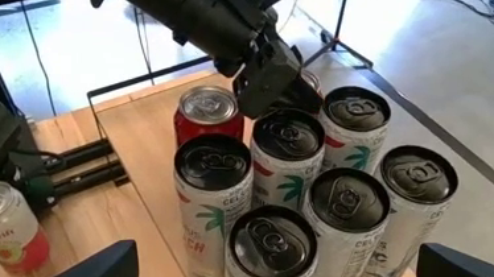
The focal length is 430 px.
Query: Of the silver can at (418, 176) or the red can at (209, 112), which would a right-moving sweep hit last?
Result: the silver can
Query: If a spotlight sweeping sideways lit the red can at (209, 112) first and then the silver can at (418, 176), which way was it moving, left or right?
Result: right
